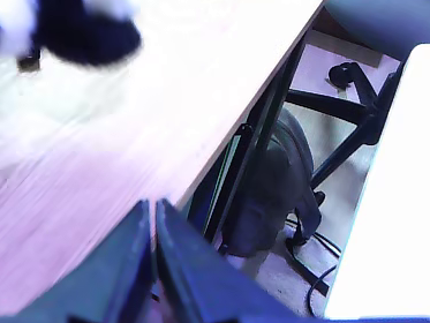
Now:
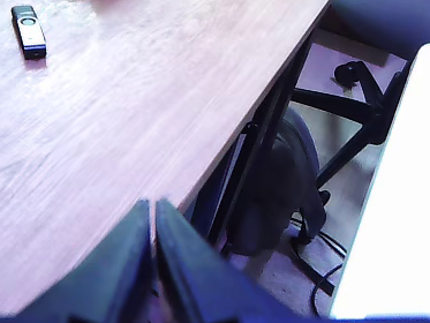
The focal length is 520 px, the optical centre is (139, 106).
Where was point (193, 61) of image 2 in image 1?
[187, 63]
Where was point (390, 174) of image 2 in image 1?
[385, 175]
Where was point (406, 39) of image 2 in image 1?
[399, 40]
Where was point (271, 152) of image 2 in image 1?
[266, 154]
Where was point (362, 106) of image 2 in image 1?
[356, 107]
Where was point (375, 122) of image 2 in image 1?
[369, 123]
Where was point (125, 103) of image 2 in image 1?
[119, 105]
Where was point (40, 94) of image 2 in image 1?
[34, 96]
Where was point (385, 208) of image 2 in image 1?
[378, 208]
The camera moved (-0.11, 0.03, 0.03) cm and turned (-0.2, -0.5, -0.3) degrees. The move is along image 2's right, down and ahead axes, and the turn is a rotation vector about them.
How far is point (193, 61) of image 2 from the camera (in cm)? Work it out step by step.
Same point in image 1: (187, 63)
Lens distortion: small
Corrected for the turn = (187, 63) rotated by (0.2, 0.5, 0.3) degrees = (192, 61)
Parallax in x = 192 - 193 = -1 px, too small to triangulate
Depth by eye ≈ 43.1 cm
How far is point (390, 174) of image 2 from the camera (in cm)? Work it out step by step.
Same point in image 1: (385, 175)
Lens distortion: small
Corrected for the turn = (385, 175) rotated by (0.2, 0.5, 0.3) degrees = (390, 175)
Parallax in y = 175 - 174 = 1 px, too small to triangulate
Depth by eye ≈ 37.0 cm
